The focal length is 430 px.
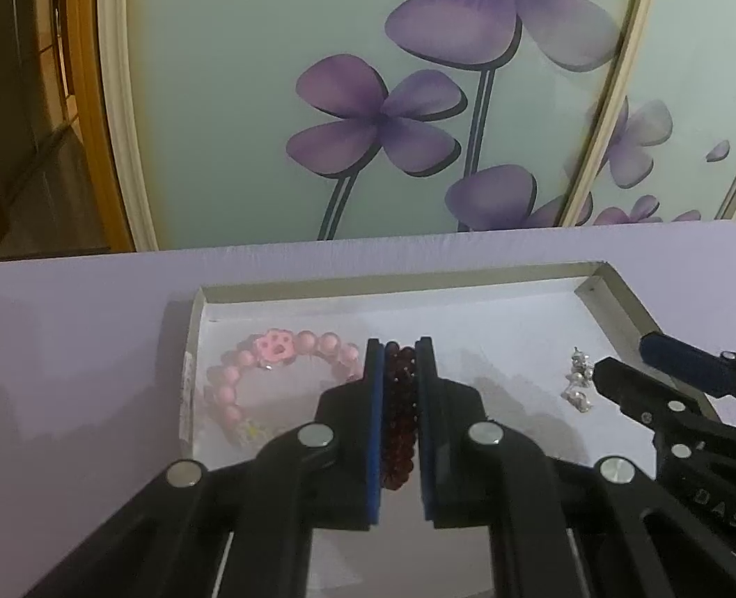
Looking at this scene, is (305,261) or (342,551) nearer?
(342,551)

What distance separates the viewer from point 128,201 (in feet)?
1.884

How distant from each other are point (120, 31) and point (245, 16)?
0.169m

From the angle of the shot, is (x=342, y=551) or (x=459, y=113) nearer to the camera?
(x=342, y=551)

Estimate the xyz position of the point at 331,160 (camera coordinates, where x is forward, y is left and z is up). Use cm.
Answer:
(62.9, 5.8, 21.1)

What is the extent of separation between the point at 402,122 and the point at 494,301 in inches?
16.47

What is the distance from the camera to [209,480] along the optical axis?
0.069 m

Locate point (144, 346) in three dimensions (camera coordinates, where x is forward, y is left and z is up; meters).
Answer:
(0.237, 0.137, -0.032)

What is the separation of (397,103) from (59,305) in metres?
0.520

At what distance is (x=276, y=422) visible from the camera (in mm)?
211

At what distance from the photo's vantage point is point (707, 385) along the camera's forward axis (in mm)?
151

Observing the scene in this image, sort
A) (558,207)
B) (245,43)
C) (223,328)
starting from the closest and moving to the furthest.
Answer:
(223,328), (245,43), (558,207)

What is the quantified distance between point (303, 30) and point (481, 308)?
1.426ft

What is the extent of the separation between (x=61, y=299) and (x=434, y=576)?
288 millimetres

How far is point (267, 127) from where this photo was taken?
567mm

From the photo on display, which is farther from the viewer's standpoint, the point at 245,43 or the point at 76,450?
the point at 245,43

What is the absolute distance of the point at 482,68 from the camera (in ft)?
1.843

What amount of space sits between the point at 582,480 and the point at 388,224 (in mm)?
700

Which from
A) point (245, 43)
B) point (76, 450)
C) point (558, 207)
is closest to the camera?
point (76, 450)

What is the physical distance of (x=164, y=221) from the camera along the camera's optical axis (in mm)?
638

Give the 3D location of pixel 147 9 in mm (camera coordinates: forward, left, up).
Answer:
(397, 293, 353)

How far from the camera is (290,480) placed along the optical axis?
68mm

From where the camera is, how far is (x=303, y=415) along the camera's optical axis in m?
0.217
